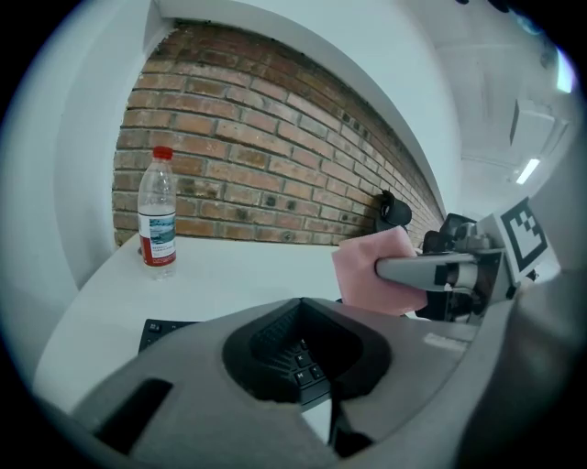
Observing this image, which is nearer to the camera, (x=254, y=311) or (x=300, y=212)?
(x=254, y=311)

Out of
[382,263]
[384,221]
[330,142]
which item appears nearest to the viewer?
[382,263]

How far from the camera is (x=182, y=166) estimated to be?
292 mm

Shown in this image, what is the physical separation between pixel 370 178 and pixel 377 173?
7.0cm

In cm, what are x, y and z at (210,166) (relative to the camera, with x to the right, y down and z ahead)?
(-24.2, -19.0, 32.9)

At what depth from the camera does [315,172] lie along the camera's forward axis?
0.484 m

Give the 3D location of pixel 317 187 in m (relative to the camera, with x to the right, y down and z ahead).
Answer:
(0.081, -0.179, 0.512)

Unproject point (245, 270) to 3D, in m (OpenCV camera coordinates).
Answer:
(-0.122, 0.088, 0.310)

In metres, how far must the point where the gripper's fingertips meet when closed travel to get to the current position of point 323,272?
0.304

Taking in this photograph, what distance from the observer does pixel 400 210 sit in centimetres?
64.1

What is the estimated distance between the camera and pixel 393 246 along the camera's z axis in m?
0.140

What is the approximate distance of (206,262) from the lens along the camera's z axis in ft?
0.953

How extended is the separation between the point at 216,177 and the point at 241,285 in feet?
0.997

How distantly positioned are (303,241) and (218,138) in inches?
18.24

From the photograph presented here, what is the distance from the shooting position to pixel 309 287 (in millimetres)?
319

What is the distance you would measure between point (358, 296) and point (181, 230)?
47.4 cm

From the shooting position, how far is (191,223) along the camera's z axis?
13.98 inches

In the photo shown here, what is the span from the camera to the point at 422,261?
103 mm

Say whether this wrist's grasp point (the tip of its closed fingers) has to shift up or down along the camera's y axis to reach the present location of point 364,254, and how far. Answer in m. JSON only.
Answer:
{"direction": "up", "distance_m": 0.028}

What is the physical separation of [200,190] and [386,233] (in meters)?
0.444

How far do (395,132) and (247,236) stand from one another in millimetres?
878

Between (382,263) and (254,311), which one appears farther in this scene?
(382,263)

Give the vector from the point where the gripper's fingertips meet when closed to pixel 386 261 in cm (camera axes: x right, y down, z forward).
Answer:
(9.0, -2.3, 2.5)

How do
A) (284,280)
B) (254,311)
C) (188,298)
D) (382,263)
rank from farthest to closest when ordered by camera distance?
(284,280), (188,298), (382,263), (254,311)

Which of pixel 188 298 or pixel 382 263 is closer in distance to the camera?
pixel 382 263

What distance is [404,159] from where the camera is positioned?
72.2cm

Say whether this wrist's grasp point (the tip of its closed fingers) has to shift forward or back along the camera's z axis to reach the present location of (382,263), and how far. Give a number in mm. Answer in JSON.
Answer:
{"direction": "forward", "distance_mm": 28}
